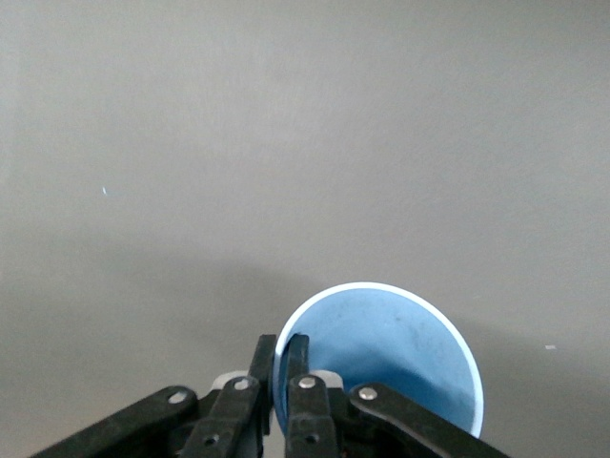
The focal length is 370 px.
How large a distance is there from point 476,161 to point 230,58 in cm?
23.9

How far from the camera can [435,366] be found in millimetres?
160

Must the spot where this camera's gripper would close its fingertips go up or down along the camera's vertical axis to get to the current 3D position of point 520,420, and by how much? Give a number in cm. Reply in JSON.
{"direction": "down", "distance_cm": 8.7}

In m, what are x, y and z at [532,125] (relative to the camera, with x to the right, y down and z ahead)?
(0.172, -0.082, 0.281)

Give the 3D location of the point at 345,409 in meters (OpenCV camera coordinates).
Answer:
(0.011, 0.054, 0.112)

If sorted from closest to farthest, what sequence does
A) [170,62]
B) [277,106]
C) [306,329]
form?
[306,329], [277,106], [170,62]

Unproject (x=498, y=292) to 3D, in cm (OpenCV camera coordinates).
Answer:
(15.2, 4.7, 29.3)

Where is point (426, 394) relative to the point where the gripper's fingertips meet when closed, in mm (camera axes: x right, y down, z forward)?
(64, 11, 3)

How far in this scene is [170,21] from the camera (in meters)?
0.361

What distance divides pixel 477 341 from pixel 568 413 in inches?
3.29

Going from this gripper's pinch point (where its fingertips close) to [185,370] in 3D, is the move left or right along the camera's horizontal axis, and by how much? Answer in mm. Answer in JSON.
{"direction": "left", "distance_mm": 115}

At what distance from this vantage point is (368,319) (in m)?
0.175

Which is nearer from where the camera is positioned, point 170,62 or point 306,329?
point 306,329

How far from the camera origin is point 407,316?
16.4 centimetres

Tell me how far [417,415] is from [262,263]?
0.259 meters

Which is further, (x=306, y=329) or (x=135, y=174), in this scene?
(x=135, y=174)

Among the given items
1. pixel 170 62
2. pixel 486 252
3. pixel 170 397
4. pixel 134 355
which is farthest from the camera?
pixel 134 355

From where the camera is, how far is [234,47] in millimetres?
344

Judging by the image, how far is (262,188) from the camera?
34.4cm

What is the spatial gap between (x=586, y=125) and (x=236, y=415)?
1.021ft

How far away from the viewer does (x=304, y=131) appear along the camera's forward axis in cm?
33.0

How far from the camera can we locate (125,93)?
0.379m

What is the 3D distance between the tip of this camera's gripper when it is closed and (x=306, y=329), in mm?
21

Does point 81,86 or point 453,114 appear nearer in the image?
point 453,114

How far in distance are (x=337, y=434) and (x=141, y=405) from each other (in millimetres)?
58

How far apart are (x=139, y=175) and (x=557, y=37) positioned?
385 mm

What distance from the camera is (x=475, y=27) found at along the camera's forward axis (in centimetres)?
28.8
